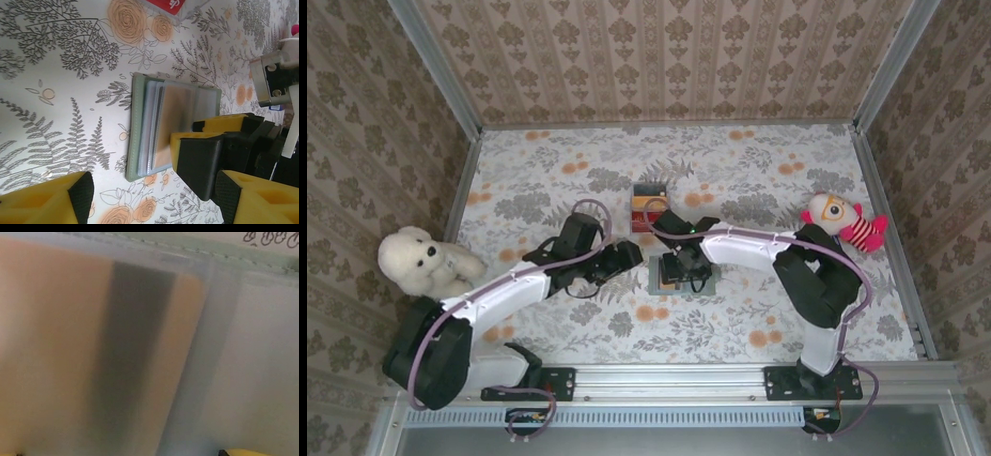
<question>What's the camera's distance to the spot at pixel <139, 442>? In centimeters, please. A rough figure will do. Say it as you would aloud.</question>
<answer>Nine centimetres.</answer>
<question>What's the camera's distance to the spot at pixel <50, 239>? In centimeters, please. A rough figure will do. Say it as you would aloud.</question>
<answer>Eight centimetres.</answer>
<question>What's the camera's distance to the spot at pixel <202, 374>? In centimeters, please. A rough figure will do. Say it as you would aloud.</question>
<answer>Nine centimetres.</answer>
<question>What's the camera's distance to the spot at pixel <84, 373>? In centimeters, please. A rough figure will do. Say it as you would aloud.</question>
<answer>Nine centimetres.</answer>
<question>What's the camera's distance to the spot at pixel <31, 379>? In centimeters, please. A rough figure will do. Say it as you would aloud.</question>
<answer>Nine centimetres.</answer>
